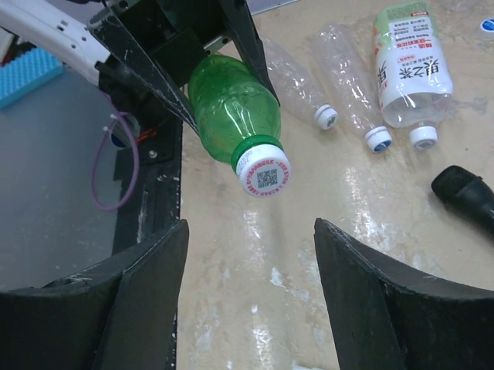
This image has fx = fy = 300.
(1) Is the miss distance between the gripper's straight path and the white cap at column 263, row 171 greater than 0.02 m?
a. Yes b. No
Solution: b
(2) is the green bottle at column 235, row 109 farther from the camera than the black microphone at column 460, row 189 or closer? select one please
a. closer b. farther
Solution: a
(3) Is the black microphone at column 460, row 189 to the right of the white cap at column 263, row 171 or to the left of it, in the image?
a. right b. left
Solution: a
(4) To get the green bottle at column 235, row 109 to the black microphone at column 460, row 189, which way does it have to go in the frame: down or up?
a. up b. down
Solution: b
